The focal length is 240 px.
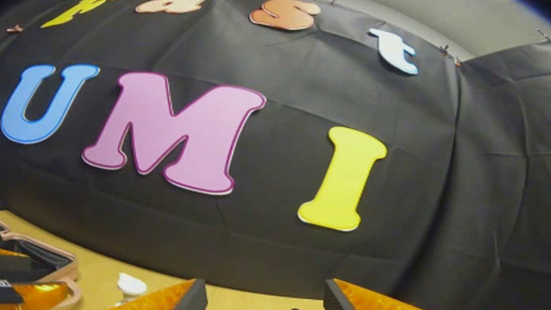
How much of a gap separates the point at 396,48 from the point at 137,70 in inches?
29.42

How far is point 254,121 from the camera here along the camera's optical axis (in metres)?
0.502

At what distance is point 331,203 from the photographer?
527mm

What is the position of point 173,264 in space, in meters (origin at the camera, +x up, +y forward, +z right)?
(-0.283, 0.467, -0.245)

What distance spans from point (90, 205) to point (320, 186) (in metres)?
0.566

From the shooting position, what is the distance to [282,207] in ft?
1.662

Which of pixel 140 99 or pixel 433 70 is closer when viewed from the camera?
pixel 140 99

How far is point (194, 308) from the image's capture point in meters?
0.097

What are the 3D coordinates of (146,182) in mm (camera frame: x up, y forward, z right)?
(-54, 455, -279)

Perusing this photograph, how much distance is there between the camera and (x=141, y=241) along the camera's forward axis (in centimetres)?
45.4

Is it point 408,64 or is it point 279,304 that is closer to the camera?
point 279,304

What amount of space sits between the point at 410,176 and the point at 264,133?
41.4cm

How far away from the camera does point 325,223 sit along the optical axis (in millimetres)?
524

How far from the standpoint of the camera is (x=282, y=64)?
52.4 centimetres

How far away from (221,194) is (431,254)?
25.96 inches

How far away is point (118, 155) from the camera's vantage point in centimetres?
44.1

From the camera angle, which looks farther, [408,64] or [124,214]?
[408,64]

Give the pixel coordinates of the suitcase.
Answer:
[35,246]
